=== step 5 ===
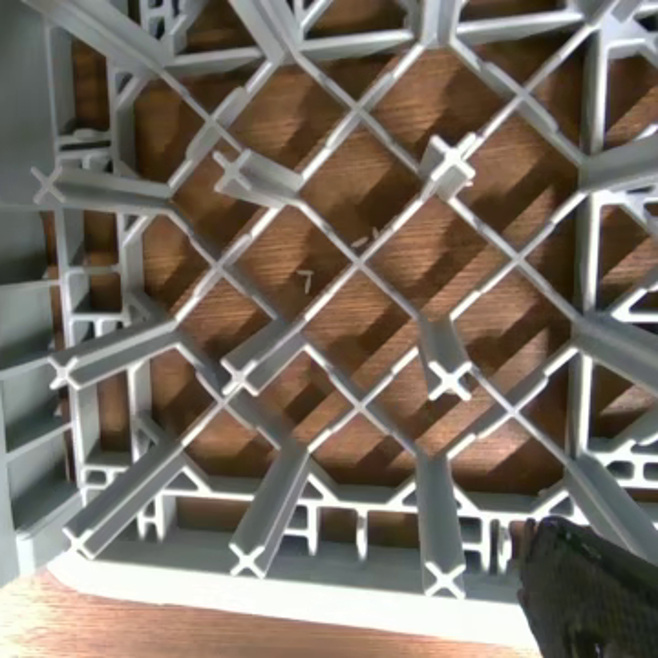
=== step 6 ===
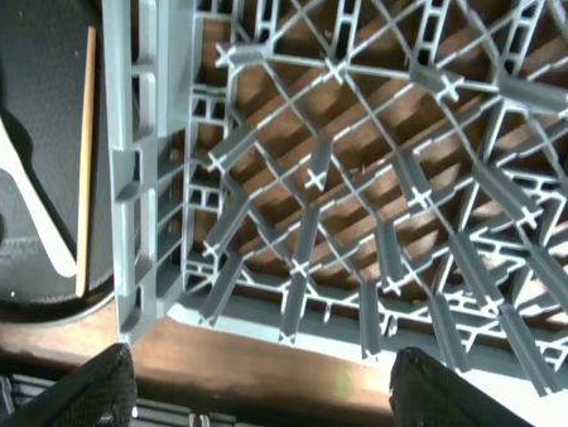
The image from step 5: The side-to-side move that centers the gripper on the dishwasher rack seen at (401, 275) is 6 cm right.
